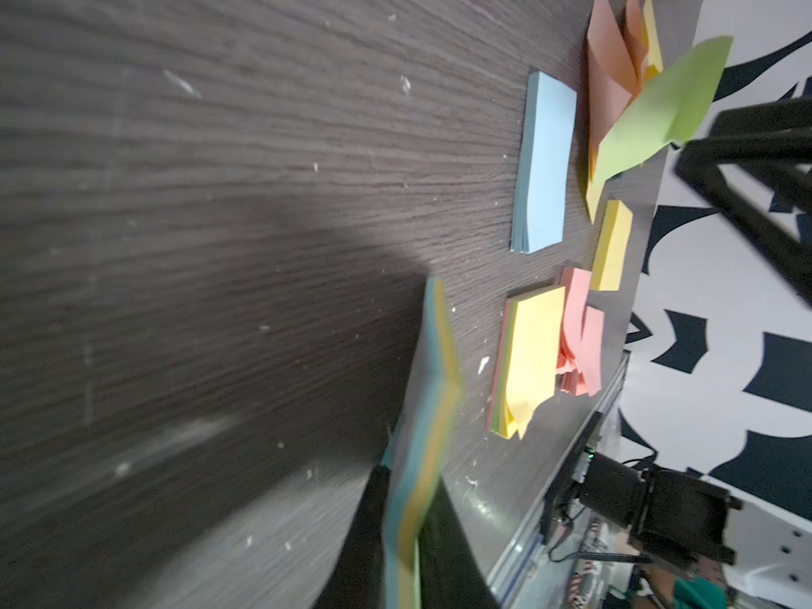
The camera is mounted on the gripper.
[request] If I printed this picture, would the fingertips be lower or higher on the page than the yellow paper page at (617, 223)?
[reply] The fingertips are lower in the picture.
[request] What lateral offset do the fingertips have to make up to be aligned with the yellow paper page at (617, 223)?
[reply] 0.199 m to the right, roughly.
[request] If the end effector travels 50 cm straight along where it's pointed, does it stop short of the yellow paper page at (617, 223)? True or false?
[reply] False
